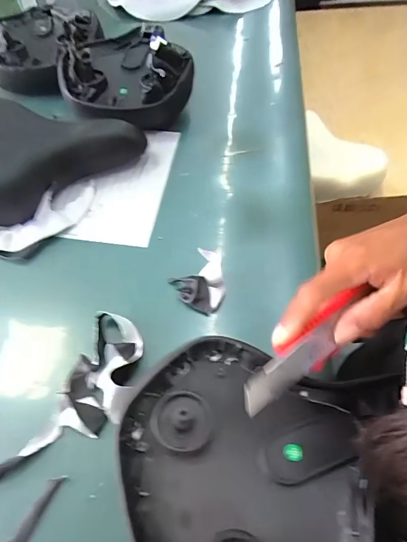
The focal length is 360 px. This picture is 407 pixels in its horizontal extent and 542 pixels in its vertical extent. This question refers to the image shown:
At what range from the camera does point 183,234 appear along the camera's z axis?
1.361 ft

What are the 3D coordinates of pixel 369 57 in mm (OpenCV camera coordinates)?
(496, -638, 1153)

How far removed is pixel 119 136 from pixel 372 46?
1094 millimetres

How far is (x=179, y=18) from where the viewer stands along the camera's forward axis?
73.2 cm

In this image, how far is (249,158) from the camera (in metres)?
0.47

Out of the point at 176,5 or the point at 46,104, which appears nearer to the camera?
the point at 46,104

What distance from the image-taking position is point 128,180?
46.8 centimetres

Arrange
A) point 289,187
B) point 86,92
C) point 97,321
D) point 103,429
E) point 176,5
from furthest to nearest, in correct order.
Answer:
point 176,5
point 86,92
point 289,187
point 97,321
point 103,429

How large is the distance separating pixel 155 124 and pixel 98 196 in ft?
0.46

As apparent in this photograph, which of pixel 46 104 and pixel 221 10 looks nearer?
pixel 46 104

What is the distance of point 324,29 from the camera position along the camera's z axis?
1.15 m

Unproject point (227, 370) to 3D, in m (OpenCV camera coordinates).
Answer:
(0.017, 0.073, 0.258)

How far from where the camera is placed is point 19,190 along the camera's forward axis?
419mm

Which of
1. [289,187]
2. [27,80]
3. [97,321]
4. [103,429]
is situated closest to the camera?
[103,429]

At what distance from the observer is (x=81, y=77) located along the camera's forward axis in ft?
1.63

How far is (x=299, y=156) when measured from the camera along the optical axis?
1.579 ft

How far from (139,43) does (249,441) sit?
0.60 meters

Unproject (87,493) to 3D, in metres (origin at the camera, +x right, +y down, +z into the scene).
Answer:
(-0.089, 0.170, 0.261)

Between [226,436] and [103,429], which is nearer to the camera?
[226,436]

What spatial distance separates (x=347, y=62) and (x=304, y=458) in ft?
3.94

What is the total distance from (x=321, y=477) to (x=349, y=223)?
92.9 centimetres

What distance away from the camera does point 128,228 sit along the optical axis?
422mm

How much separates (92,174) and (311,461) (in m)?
0.40
